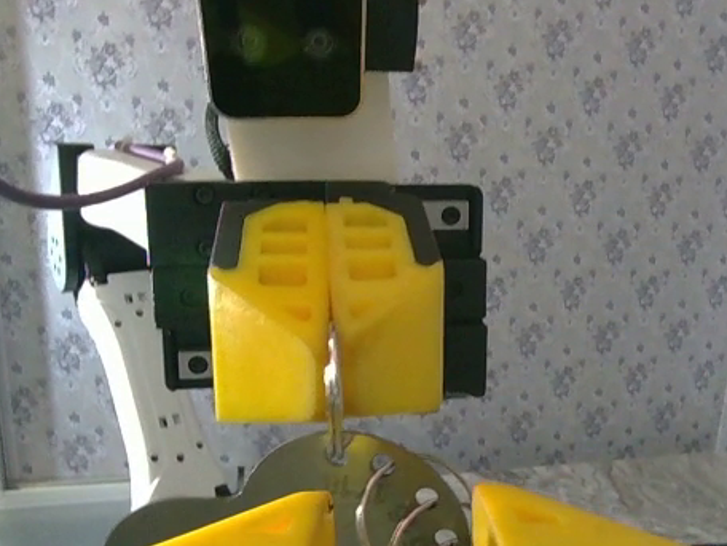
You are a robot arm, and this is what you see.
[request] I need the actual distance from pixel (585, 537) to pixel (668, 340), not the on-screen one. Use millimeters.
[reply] 910
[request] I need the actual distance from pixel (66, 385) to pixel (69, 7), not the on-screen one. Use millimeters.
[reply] 423
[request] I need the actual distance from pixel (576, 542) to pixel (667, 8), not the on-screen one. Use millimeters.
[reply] 870
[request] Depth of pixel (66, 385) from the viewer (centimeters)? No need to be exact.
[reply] 75
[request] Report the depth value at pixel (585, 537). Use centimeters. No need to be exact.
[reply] 7
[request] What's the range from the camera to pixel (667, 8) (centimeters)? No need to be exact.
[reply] 77
